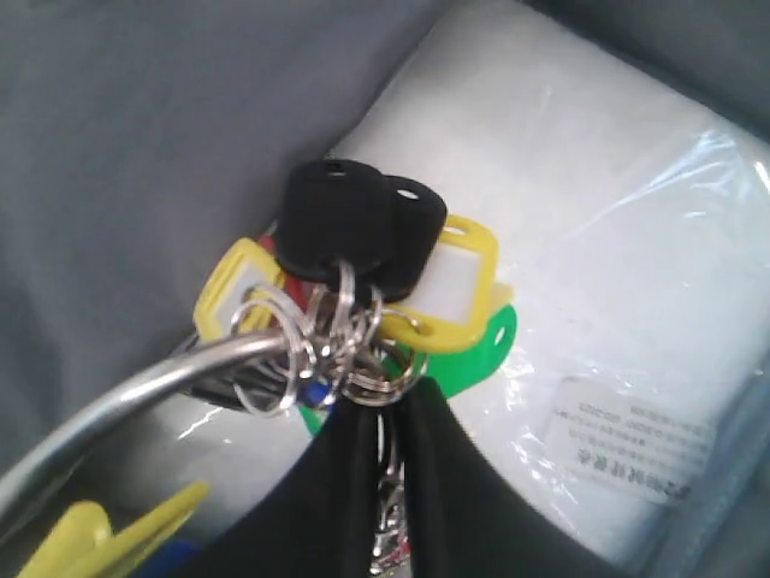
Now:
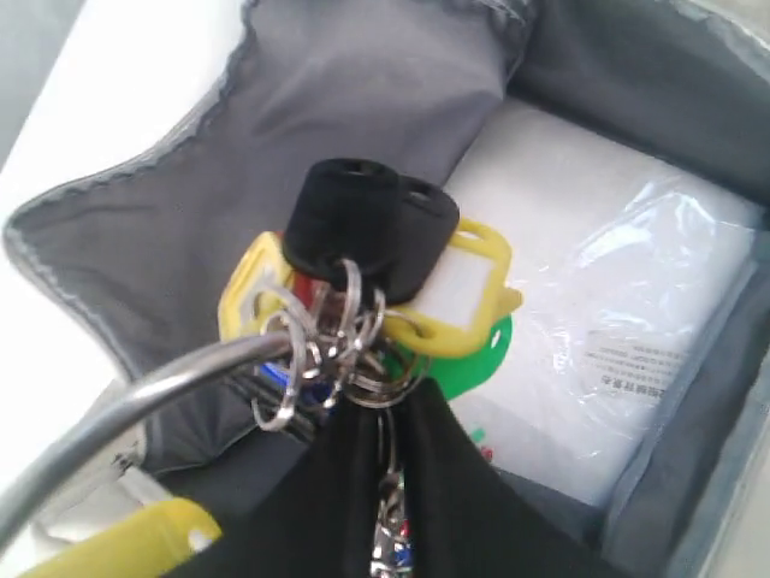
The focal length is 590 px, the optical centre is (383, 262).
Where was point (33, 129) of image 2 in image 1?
out of view
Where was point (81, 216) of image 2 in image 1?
out of view
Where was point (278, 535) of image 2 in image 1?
on the gripper
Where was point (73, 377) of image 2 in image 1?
out of view
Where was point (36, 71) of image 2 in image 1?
out of view
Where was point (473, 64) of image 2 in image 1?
out of view
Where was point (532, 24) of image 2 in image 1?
out of view
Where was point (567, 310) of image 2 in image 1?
[534, 341]
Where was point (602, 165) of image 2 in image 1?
[607, 106]
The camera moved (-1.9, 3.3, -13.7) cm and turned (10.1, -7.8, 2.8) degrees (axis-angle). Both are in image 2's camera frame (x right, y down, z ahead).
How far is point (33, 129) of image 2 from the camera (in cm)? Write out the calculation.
Same point in image 1: out of view, so can't triangulate
Estimated depth ≈ 52.5 cm
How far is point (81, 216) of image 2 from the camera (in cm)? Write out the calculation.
Same point in image 1: out of view, so can't triangulate
Estimated depth ≈ 40.4 cm
